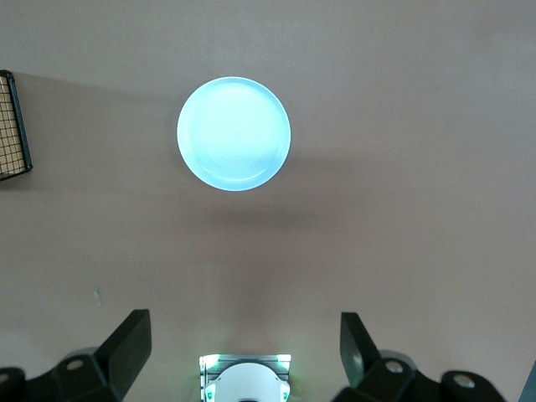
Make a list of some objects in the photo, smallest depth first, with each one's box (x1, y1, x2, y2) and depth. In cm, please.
- black wire mesh basket: [0, 70, 33, 181], 51.8 cm
- light blue round plate: [177, 77, 291, 191], 54.6 cm

